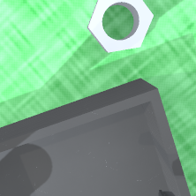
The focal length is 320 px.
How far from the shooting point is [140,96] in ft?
0.550

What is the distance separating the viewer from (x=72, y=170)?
215 mm

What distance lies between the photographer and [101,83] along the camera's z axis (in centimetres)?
20.8

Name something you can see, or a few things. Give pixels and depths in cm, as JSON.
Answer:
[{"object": "nut", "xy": [138, 15], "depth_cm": 18.7}]

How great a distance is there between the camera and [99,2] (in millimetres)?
183

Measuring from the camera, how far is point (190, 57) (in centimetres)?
21.0

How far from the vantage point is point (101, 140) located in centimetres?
21.2

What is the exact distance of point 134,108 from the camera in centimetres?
21.0
